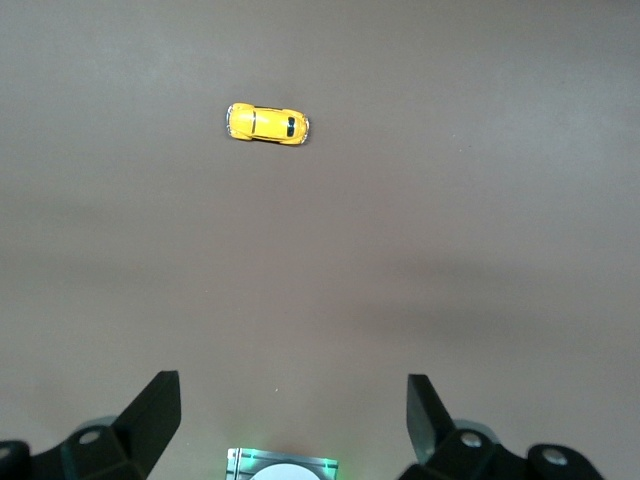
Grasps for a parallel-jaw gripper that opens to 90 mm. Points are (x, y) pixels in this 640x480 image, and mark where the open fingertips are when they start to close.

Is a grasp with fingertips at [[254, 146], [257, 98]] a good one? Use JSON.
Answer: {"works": true}

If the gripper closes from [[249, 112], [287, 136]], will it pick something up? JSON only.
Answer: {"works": false, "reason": "too_narrow"}

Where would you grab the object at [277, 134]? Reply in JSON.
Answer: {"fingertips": [[267, 147], [270, 101]]}

